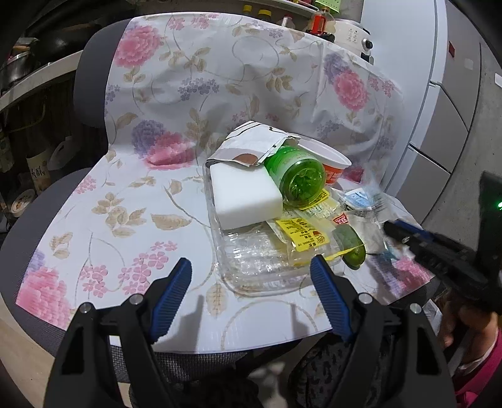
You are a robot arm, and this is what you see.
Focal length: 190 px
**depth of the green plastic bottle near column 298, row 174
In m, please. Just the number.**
0.213

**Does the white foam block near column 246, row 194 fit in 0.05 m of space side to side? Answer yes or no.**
No

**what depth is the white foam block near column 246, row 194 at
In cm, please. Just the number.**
20.3

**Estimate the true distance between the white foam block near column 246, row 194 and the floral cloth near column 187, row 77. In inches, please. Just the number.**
10.6

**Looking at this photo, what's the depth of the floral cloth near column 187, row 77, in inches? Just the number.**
11.1

